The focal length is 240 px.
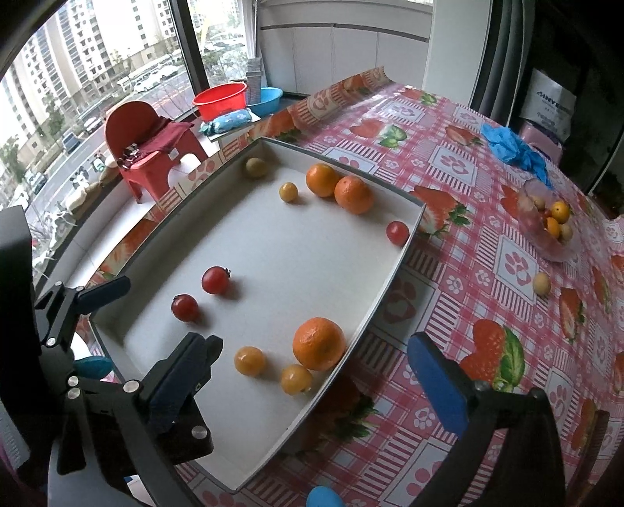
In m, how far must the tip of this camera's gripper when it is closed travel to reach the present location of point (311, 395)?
0.07

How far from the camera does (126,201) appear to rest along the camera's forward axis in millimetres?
1114

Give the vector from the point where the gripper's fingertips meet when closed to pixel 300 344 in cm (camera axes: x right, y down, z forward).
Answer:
(-0.4, 1.5, 2.5)

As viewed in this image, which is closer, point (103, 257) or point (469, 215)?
point (469, 215)

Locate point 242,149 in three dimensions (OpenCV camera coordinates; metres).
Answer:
(-0.075, -0.137, 0.251)

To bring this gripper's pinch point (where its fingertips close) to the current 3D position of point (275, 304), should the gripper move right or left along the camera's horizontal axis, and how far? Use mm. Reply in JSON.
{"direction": "left", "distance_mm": 26}

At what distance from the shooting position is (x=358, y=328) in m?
0.18

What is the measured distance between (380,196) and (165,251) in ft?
0.77

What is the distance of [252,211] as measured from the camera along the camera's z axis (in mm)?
247

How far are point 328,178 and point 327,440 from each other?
23.4 cm

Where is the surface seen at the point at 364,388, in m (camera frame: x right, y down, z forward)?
(0.045, 0.094, 0.165)

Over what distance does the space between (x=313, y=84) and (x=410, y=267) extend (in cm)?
165.5

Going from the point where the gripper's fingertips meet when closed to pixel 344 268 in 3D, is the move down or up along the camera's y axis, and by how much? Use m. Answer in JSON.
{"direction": "up", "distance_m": 0.035}

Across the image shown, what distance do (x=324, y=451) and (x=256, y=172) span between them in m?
0.28

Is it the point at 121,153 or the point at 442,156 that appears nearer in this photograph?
the point at 442,156

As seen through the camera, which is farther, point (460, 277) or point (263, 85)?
point (263, 85)

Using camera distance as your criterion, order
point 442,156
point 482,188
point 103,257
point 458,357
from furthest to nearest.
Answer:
point 103,257 > point 442,156 > point 482,188 > point 458,357

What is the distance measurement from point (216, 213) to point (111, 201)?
4.346 feet

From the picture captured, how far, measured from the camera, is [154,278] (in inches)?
8.46

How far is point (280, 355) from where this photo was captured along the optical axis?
17.8 cm

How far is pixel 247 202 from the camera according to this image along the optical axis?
0.834 ft

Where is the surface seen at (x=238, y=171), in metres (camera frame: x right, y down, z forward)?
(-0.080, -0.114, 0.262)

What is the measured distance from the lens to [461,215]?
0.24m

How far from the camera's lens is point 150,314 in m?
0.20

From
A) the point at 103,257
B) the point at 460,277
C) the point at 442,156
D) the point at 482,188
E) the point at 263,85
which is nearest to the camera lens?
the point at 460,277

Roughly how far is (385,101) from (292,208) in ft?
1.17

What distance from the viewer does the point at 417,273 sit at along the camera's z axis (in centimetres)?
20.8
